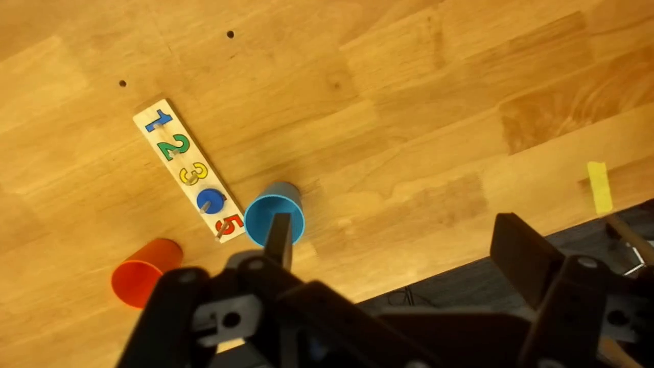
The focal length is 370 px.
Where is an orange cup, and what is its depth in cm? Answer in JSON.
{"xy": [160, 253], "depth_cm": 53.2}
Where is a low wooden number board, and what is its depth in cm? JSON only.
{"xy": [177, 148], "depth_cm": 52.1}
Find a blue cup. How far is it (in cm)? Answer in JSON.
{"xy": [282, 190], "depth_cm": 49.9}
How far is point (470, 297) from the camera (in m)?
1.47
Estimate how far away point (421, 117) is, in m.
0.52
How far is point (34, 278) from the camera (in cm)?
60.1
